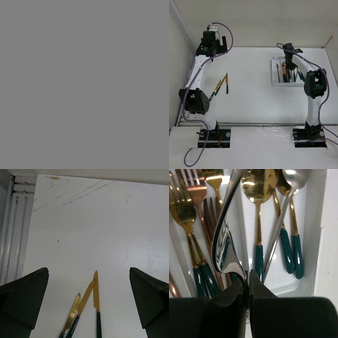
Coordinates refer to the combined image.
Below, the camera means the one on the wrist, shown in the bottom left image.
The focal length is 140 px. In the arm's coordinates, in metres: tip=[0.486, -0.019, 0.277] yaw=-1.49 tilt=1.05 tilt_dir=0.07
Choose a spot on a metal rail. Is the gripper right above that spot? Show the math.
Metal rail: at (11, 236)
Where the gripper would land: (91, 274)
Error right in the picture ~ -0.255 m
Error up in the picture ~ 0.124 m
Picture right, in the arm's axes = (cos(yaw), sin(yaw)) = (cos(-1.49), sin(-1.49)) = (0.081, -0.997)
Picture up, in the arm's axes = (-sin(yaw), cos(yaw)) = (0.997, 0.081)
Move = error right * picture right + error up * picture up = -0.255 * (0.081, -0.997) + 0.124 * (0.997, 0.081) = (0.103, 0.264) m
Goal = tip + move = (0.486, -0.019) + (0.103, 0.264) = (0.589, 0.245) m
Distance to move = sqrt(0.103**2 + 0.264**2) = 0.283 m
Lined up (within 0.02 m)? 0.283 >= 0.02, so no
